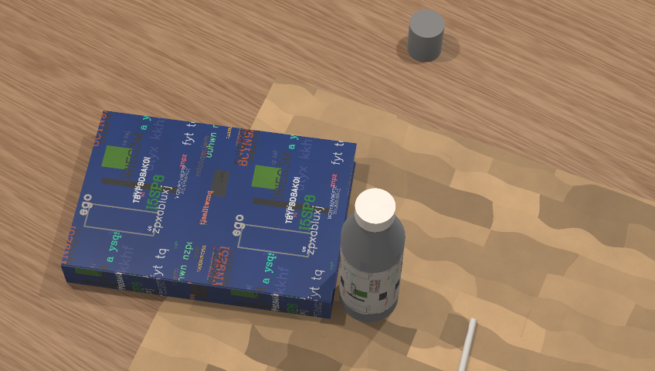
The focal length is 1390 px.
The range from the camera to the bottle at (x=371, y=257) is 41.3 in.
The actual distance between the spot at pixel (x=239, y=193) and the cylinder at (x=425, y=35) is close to 9.0 in.
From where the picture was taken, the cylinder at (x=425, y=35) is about 49.1 in away.
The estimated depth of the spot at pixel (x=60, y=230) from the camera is 46.7 in.
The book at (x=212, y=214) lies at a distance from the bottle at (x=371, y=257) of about 6.7 in.
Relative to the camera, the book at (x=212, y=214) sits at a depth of 45.6 in.
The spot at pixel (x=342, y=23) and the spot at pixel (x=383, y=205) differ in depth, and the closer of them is the spot at pixel (x=383, y=205).
